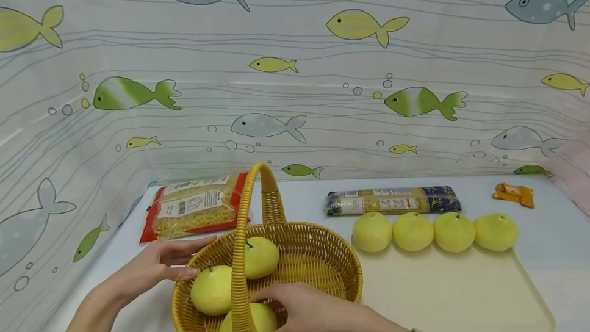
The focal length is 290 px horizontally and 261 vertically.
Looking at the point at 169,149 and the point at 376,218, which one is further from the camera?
the point at 169,149

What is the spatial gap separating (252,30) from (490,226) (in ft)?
1.886

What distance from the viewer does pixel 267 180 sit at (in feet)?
1.437

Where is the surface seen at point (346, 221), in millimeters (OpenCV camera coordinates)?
(110, 133, 604)

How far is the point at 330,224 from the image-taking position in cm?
60.8

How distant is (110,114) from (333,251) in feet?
1.659

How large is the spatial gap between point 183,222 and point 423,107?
565 millimetres

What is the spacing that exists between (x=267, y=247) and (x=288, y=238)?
0.065m

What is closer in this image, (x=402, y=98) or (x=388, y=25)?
(x=388, y=25)

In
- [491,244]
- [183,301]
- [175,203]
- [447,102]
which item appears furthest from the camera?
[175,203]

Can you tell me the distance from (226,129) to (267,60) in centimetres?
19.3

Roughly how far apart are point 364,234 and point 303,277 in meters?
0.135

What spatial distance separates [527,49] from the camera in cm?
50.0

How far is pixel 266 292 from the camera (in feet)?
1.270

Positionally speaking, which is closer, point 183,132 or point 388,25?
point 388,25

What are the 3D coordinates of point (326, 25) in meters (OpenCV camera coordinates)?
(0.059, -0.283, 0.519)

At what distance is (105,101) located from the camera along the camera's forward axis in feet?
1.900

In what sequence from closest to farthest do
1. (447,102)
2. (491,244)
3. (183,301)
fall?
(183,301)
(491,244)
(447,102)

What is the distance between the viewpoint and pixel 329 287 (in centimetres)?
47.3

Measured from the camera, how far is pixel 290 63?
22.22 inches

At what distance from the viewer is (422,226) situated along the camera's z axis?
485mm

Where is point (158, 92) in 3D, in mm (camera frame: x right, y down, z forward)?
(-269, -162, 610)

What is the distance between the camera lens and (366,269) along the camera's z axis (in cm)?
49.4
